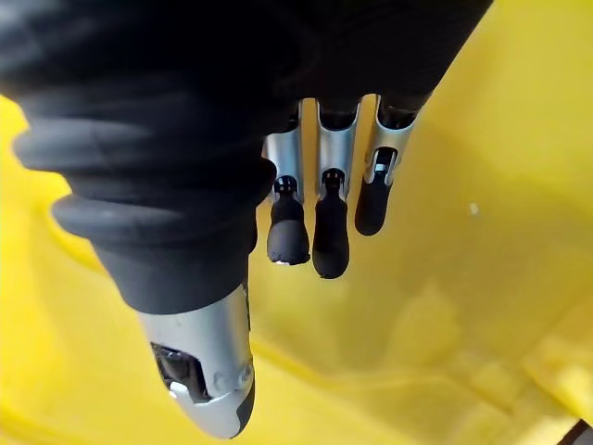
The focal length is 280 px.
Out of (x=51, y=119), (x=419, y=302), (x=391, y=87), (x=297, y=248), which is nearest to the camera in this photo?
(x=51, y=119)

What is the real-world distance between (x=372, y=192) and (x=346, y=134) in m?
0.031

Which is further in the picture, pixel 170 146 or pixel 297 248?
pixel 297 248

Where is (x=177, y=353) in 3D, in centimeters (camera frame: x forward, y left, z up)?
(6.9, 2.8, -3.0)

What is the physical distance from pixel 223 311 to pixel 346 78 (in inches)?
2.40

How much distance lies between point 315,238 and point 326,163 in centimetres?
3.4

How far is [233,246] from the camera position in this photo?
62 mm

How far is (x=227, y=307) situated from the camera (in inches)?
2.70

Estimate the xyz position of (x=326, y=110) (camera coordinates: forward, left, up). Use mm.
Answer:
(110, -14, 48)

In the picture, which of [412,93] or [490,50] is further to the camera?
[490,50]

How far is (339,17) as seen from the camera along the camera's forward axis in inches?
1.80

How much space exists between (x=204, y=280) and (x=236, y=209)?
0.059 ft

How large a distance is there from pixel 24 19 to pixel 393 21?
0.181ft

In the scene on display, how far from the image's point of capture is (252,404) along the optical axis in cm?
8.9

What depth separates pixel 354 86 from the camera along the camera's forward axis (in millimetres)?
64

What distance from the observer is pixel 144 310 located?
62mm

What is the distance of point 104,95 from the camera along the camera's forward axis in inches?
1.55

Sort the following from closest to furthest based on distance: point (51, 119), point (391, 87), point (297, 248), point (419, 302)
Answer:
point (51, 119)
point (391, 87)
point (297, 248)
point (419, 302)

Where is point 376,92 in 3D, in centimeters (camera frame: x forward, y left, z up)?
(6.9, -2.1, 3.5)

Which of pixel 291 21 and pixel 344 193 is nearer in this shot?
pixel 291 21

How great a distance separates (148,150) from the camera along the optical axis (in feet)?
0.143

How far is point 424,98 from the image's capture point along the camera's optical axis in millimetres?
85
